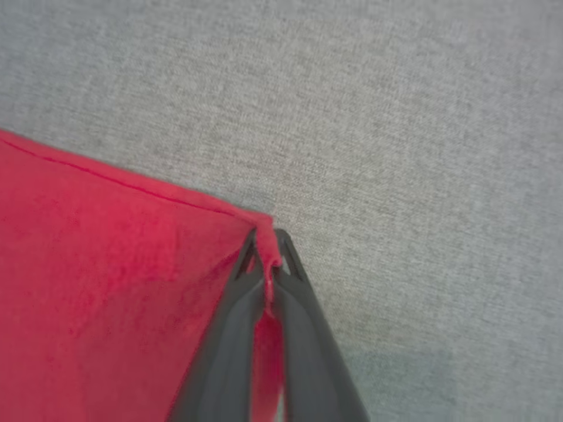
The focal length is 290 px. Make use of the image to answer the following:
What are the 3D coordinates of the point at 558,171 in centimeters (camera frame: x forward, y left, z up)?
(12.5, -11.5, 1.7)

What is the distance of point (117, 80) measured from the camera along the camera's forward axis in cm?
10.0

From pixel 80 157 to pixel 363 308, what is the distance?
116mm

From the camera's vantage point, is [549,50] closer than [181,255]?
No

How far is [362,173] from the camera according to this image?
11.1 centimetres

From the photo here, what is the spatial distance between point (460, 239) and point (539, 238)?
0.117ft

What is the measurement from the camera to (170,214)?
0.321ft

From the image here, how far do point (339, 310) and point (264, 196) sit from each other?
50mm

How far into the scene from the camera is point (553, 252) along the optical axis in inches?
4.85

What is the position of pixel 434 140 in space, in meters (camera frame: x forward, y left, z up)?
(0.117, -0.059, 0.028)

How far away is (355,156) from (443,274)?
0.185ft

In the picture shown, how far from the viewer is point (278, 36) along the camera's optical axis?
109mm

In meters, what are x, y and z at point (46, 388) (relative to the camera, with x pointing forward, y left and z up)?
(0.089, 0.080, -0.061)

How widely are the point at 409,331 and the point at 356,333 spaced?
0.068ft

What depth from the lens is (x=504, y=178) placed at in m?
0.121

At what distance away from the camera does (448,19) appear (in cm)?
12.2

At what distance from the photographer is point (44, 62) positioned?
0.096 metres

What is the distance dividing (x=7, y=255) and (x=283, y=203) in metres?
0.097

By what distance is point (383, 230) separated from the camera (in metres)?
0.112

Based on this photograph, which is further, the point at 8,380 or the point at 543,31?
the point at 543,31

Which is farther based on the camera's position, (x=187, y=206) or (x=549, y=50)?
(x=549, y=50)
